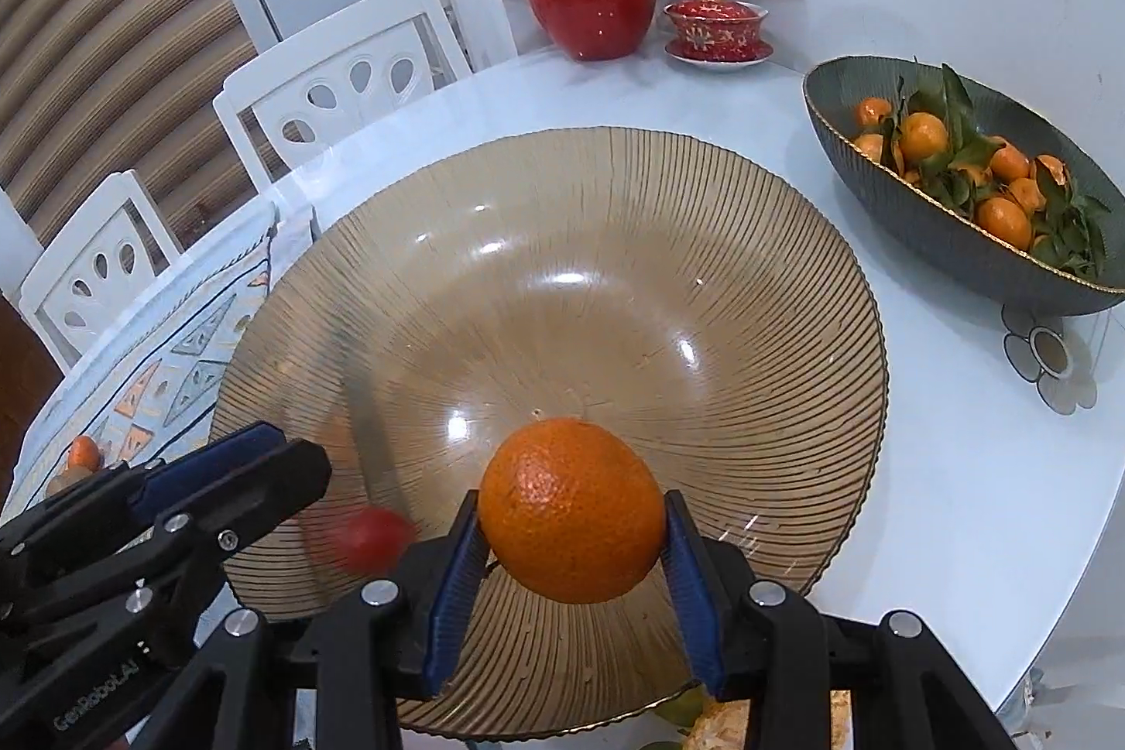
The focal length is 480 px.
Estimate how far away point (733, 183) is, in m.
0.19
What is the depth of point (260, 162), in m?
0.53
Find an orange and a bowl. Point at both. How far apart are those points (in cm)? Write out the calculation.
Orange: at (572, 508), depth ≈ 9.3 cm
Bowl: at (938, 235), depth ≈ 16.4 cm
Gap in the image plane ≈ 19.3 cm
Depth gap = 16.4 - 9.3 = 7.1 cm
Straight-line distance = sqrt(gap in the image plane^2 + depth gap^2) = sqrt(19.3^2 + 7.1^2) = 20.6 cm
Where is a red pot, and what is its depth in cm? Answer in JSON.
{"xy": [598, 18], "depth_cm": 42.2}
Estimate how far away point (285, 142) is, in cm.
53.9
